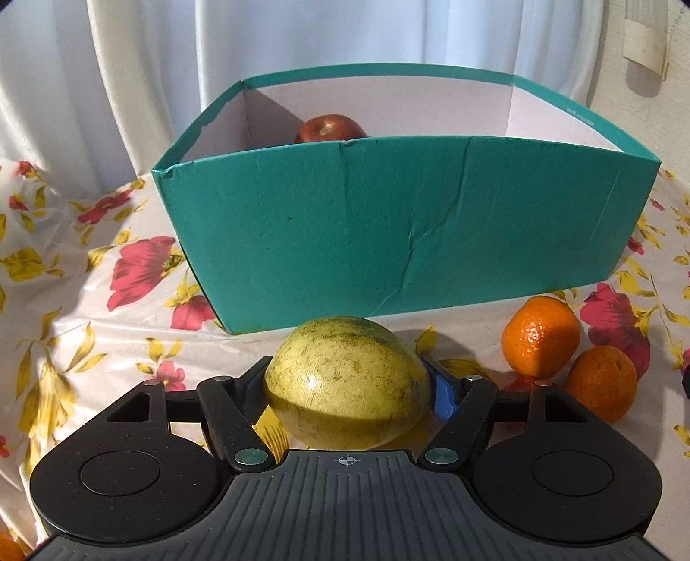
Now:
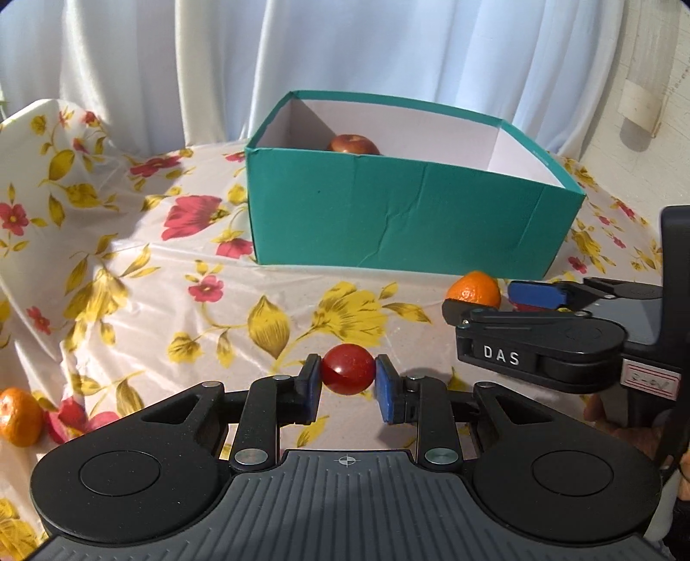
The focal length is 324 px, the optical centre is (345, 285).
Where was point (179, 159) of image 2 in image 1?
[130, 193]
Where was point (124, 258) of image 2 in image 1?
[68, 344]
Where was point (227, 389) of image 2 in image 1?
hidden
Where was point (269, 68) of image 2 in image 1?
[214, 61]
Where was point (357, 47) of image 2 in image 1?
[318, 17]
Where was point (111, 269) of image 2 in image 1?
[56, 362]
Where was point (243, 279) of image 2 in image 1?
[211, 361]
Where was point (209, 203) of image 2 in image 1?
[160, 248]
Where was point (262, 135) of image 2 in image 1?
[193, 142]
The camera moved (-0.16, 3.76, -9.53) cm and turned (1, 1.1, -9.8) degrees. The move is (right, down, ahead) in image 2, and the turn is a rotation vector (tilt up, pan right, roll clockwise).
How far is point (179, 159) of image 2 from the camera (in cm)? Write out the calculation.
In image 1: (130, 193)
Lens distortion: too large to triangulate
Depth ≈ 43.2 cm
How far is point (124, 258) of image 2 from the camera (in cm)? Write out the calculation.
In image 1: (68, 344)
Lens distortion: too large to triangulate
Depth ≈ 26.8 cm
